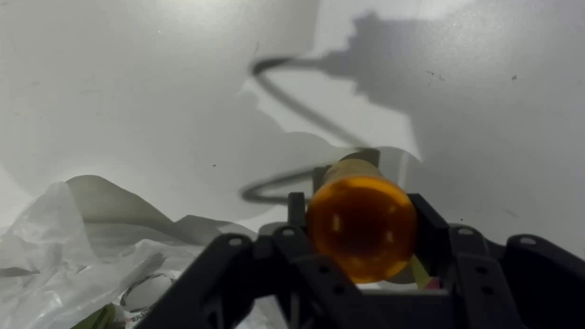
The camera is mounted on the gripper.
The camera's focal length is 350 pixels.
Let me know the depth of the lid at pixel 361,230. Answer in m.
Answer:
Its depth is about 0.149 metres.
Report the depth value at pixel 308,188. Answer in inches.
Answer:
Depth: 9.0 inches.
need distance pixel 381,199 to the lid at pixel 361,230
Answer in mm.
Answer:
Just about 16 millimetres.
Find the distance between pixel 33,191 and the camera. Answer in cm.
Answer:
Approximately 24.2 centimetres.
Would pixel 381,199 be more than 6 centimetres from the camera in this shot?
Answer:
yes
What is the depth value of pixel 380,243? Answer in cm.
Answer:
14.9 centimetres.
